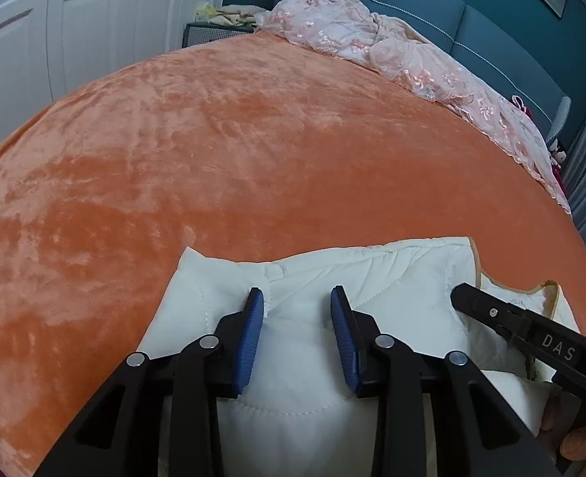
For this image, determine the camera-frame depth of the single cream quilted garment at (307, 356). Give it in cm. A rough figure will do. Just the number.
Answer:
10
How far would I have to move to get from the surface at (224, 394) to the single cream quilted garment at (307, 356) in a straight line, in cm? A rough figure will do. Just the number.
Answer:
5
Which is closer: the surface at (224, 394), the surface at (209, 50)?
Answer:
surface at (224, 394)
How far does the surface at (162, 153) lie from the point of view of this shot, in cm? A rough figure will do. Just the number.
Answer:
18
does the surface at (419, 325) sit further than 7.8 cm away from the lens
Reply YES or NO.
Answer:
YES
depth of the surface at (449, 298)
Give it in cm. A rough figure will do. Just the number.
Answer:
14
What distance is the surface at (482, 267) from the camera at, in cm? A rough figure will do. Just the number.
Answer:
20
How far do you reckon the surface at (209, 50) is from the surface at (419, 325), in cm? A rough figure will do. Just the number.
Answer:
59
